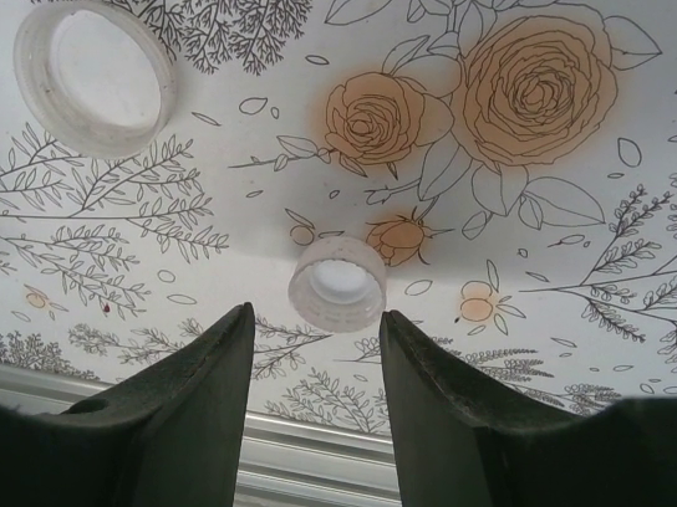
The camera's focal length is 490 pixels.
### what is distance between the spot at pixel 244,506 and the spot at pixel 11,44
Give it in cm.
24.0

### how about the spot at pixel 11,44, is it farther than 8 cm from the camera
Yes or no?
Yes

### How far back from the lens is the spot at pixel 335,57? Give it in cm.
12.7

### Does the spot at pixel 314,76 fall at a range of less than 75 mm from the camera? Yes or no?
No

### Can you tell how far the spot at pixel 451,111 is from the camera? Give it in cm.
13.1

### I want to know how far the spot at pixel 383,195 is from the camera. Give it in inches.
5.8

